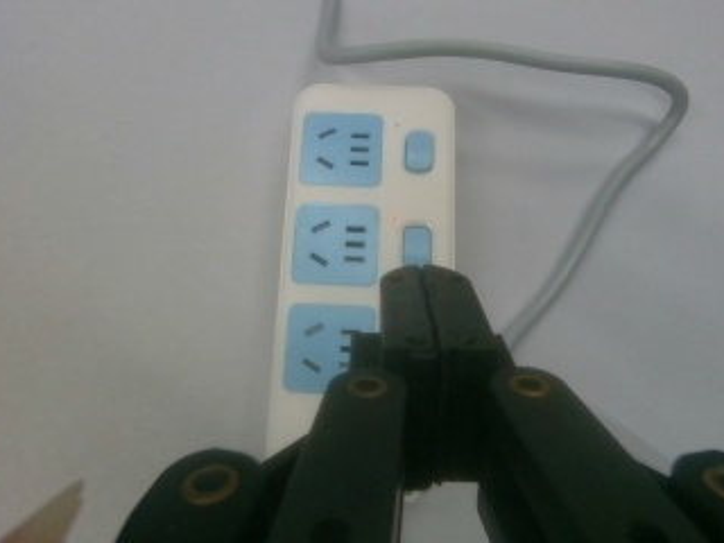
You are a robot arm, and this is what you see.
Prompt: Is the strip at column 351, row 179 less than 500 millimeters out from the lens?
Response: Yes.

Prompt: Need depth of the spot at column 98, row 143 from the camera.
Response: 244 millimeters.

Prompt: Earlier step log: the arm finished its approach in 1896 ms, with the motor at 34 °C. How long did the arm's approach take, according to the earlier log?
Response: The log says the approach took 1896 ms.

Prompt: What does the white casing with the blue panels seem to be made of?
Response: It seems to be made of hard plastic.

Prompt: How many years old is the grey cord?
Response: Can't tell from the photo.

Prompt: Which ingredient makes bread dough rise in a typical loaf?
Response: Yeast

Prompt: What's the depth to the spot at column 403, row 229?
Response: 202 millimeters.

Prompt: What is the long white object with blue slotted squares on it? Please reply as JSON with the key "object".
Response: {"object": "power strip"}

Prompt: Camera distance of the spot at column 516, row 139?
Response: 241 millimeters.

